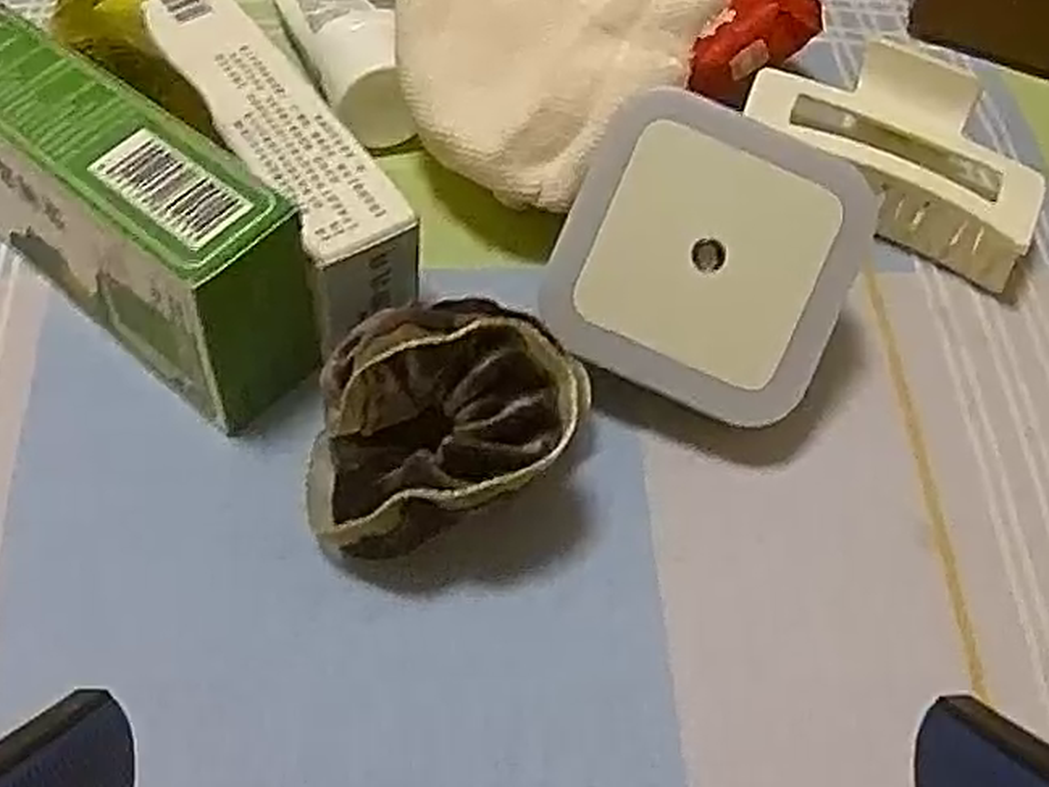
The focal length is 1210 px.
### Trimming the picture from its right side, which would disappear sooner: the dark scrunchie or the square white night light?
The square white night light.

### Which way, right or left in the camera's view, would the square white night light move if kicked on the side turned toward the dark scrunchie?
Right.

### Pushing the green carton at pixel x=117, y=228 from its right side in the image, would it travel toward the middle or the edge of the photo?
The edge.

